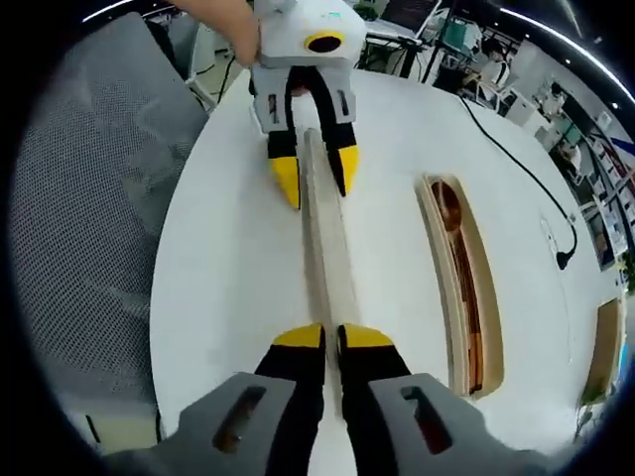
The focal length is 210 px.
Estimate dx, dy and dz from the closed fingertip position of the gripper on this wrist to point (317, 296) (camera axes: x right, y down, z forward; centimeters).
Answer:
(-2.1, -0.4, 3.1)

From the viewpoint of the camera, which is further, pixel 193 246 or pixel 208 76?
pixel 208 76

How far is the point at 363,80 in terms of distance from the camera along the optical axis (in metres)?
0.374

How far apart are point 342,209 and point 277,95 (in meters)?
0.119

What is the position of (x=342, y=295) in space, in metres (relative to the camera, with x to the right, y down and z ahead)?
(0.009, 0.045, 0.140)

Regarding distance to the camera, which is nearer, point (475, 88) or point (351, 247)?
point (351, 247)

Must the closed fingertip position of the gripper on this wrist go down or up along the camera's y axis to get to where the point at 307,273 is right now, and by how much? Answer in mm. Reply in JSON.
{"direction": "up", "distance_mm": 21}

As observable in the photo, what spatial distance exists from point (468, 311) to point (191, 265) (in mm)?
253

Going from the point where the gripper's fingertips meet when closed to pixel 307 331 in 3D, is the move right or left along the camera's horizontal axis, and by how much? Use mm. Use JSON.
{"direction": "left", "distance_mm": 23}

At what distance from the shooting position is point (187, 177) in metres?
0.201

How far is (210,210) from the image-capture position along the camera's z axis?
18.4 centimetres

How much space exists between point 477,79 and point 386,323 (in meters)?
2.439

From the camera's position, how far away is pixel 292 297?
0.514ft

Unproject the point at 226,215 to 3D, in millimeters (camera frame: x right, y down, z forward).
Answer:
(-98, -14, 183)

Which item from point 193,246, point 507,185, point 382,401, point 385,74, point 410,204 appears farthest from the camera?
point 385,74

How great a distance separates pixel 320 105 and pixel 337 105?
0.021m

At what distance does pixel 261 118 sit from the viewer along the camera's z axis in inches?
5.54

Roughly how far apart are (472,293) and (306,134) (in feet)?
0.807

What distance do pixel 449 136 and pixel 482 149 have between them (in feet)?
0.289

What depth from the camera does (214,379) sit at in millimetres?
115

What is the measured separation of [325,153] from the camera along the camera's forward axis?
0.211m

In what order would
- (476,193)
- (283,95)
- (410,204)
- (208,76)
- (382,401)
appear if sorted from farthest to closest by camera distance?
(208,76) > (476,193) > (410,204) > (283,95) > (382,401)

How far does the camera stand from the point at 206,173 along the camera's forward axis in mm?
205

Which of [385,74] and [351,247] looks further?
[385,74]

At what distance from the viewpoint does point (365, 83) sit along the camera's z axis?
36.5 cm

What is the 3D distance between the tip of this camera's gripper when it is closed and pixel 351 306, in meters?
0.010

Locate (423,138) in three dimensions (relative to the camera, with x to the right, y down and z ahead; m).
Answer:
(0.147, -0.145, 0.284)
